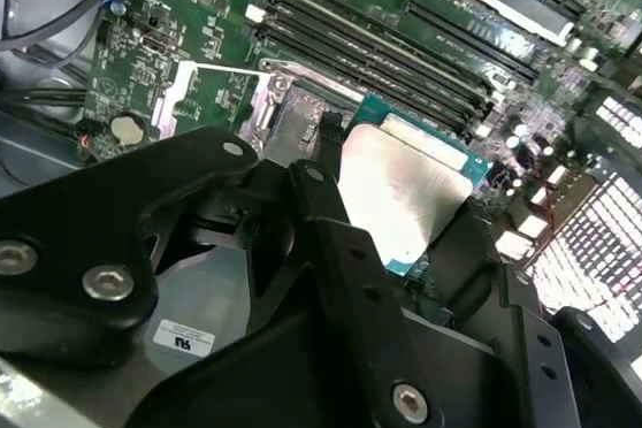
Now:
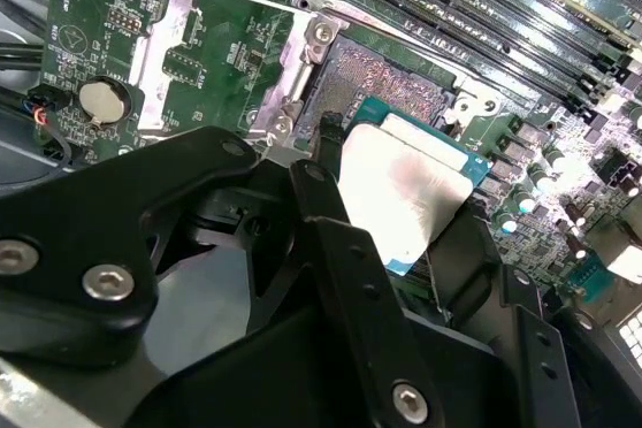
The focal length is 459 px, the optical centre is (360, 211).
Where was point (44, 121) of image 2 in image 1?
[87, 144]
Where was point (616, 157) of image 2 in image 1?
[497, 167]
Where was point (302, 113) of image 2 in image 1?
[269, 137]
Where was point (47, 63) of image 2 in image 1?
[88, 103]
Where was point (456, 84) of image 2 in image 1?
hidden
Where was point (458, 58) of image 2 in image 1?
hidden
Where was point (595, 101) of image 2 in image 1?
[472, 129]
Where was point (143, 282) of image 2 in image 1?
on the gripper
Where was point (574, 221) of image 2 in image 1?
hidden
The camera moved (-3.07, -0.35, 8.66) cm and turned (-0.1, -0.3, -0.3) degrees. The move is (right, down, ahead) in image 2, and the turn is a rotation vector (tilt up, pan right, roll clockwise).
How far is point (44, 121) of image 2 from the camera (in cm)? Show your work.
Same point in image 1: (87, 144)
Lens distortion: small
Corrected for the turn = (87, 144) rotated by (0.1, 0.3, 0.3) degrees = (91, 142)
Parallax in x = 91 - 44 = 47 px
Pixels from centre = 91 - 360 = -269 px
Depth = (focal length * move right - pixels from centre * move ahead) / parallax = (459 * (-3.07) - (-269) * 8.66) / 47 = (-1409.13 - (-2329.54)) / 47 = 920.41 / 47 = 19.6 cm
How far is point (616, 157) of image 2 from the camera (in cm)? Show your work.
Same point in image 1: (497, 167)
Lens distortion: small
Corrected for the turn = (497, 167) rotated by (0.1, 0.3, 0.3) degrees = (500, 167)
Parallax in x = 500 - 616 = -116 px
Pixels from centre = 500 - 360 = 140 px
Depth = (focal length * move right - pixels from centre * move ahead) / parallax = (459 * (-3.07) - 140 * 8.66) / (-116) = (-1409.13 - 1212.4) / (-116) = -2621.53 / (-116) = 22.6 cm
